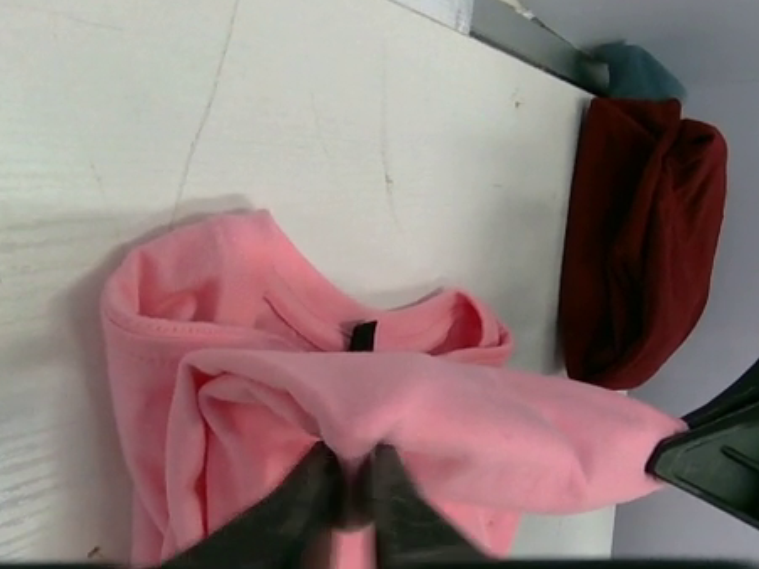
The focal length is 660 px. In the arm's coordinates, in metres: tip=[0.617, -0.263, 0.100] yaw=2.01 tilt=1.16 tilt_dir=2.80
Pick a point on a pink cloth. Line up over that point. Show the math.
Pink cloth: pixel (228, 334)
Where the gripper would land: (260, 440)
Error right in the image ~ 0.008 m, after correcting for the viewing angle (in raw pixels, the point is left of the landing spot)
Error up in the image ~ 0.025 m
Image right, in the arm's axes = (cos(yaw), sin(yaw)) = (cos(2.01), sin(2.01)) = (-0.425, 0.905)
Image up, in the arm's axes = (-sin(yaw), cos(yaw)) = (-0.905, -0.425)
Move = error right * image right + error up * image up = 0.008 * (-0.425, 0.905) + 0.025 * (-0.905, -0.425) = (-0.026, -0.003) m
Goal = tip + move = (0.617, -0.263) + (-0.026, -0.003) = (0.591, -0.266) m
Length of the move = sqrt((-0.026)**2 + (-0.003)**2) = 0.026 m
Lined up already (within 0.02 m)? 0.026 >= 0.02, so no
